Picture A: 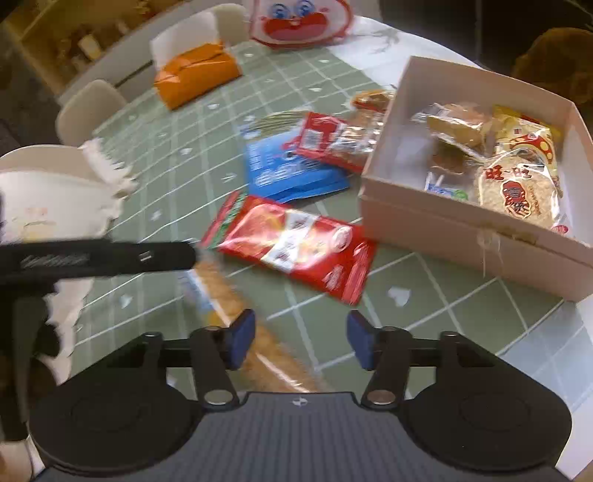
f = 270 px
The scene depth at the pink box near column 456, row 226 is 0.15 metres.
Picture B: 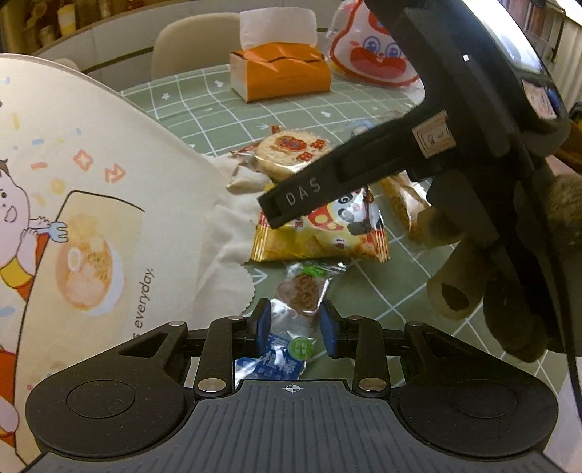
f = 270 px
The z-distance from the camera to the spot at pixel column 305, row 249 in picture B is 0.20 metres.
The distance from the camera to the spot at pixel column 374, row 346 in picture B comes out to 0.08 metres.
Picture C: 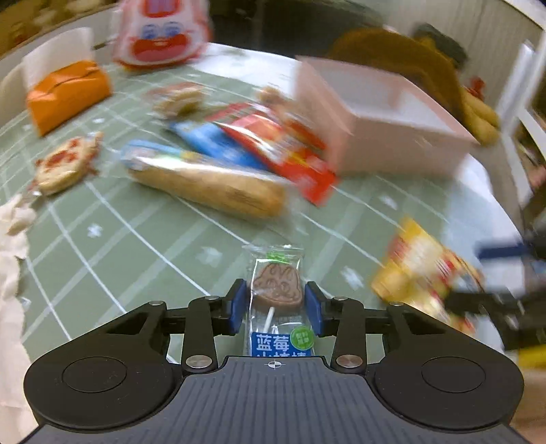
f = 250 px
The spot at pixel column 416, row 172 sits 0.27 metres from the camera.
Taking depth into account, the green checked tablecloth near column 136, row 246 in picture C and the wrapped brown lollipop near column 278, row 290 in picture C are 0.12 metres apart.
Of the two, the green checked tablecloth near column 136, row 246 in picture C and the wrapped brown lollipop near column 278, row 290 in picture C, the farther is the green checked tablecloth.
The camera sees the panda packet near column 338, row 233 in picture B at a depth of 0.20 metres.
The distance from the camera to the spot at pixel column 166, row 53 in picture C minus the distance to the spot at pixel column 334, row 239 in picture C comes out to 0.19 metres.
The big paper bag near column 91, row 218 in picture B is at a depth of 0.11 metres.
